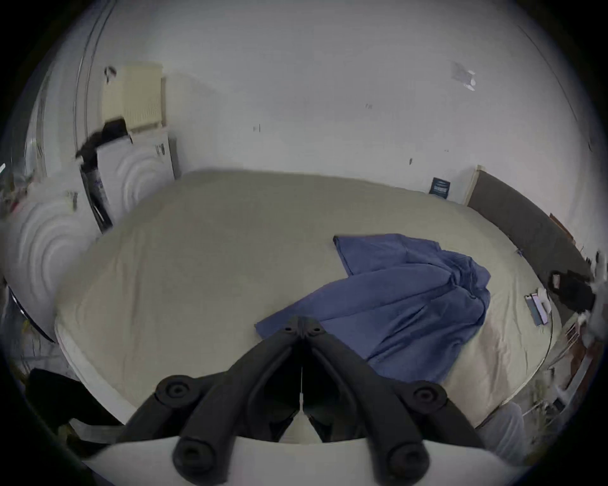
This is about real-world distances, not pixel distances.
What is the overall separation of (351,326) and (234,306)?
0.21 metres

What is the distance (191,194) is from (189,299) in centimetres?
57.8

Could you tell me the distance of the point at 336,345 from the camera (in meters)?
0.08

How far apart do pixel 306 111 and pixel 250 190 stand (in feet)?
1.92

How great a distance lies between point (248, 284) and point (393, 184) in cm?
111.3

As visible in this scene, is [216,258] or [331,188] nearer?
[216,258]

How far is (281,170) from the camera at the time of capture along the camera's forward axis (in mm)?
1057

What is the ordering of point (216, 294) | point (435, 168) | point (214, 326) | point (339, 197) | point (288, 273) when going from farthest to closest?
point (435, 168), point (339, 197), point (288, 273), point (216, 294), point (214, 326)

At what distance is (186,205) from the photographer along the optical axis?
1.909 ft

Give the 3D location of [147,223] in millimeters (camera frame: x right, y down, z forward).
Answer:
(-555, -71, 473)

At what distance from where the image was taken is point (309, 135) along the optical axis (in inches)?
36.35

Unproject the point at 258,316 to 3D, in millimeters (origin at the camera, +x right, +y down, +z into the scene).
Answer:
(-77, 124, 282)

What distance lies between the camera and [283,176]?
95.1 cm

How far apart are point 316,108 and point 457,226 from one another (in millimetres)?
954

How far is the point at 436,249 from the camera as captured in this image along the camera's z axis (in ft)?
1.47

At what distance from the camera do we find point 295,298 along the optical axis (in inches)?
12.47

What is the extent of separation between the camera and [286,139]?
0.94m

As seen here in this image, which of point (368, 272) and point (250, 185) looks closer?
point (368, 272)

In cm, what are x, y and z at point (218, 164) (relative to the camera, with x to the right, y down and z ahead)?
(-57.0, -53.3, 103.8)

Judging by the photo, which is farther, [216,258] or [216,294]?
[216,258]

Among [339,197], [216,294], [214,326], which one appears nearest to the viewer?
[214,326]

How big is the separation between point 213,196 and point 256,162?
0.49 meters

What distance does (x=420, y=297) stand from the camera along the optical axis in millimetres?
314
